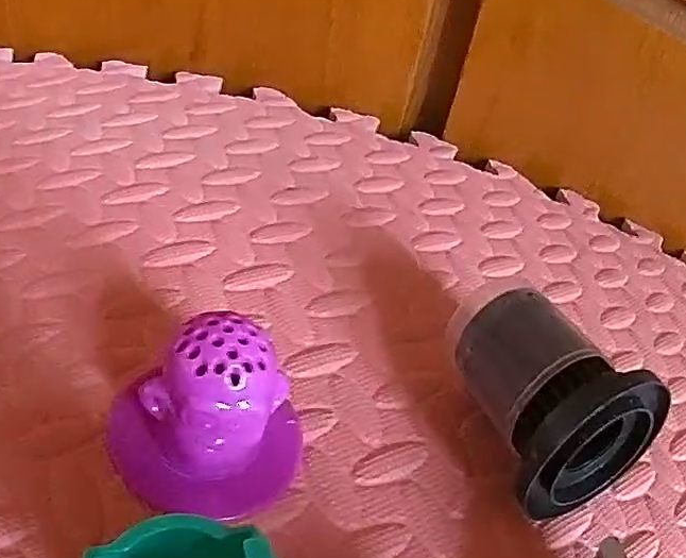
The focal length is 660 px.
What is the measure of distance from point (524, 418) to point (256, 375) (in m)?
0.082

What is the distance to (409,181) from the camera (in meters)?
0.332

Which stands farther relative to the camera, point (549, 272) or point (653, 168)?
point (653, 168)

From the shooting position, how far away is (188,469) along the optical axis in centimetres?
16.4

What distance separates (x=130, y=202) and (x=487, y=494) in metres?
0.180

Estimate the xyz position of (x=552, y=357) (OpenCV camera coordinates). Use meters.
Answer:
(0.063, 0.020, 0.188)

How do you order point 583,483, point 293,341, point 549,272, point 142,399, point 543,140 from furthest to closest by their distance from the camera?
1. point 543,140
2. point 549,272
3. point 293,341
4. point 583,483
5. point 142,399

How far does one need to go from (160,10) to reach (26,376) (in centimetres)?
25.8

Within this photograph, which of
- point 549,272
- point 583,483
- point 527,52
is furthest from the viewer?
point 527,52

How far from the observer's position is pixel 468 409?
0.224 metres

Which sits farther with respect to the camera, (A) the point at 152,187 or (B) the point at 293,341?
(A) the point at 152,187

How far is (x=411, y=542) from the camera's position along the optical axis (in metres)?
0.178

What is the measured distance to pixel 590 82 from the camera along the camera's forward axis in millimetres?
342

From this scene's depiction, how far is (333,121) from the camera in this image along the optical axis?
0.363 metres

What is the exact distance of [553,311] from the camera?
0.670 feet

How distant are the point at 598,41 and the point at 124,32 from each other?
269 millimetres

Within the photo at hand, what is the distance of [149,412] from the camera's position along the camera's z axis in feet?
0.545

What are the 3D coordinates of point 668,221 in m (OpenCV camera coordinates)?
(0.206, -0.048, 0.378)

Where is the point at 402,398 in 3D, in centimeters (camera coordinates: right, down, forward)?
(2.1, 3.9, 21.9)

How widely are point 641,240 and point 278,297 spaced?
244 mm

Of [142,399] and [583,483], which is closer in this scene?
[142,399]

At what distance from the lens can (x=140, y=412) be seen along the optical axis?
0.561ft

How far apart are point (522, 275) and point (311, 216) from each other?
9.9 cm
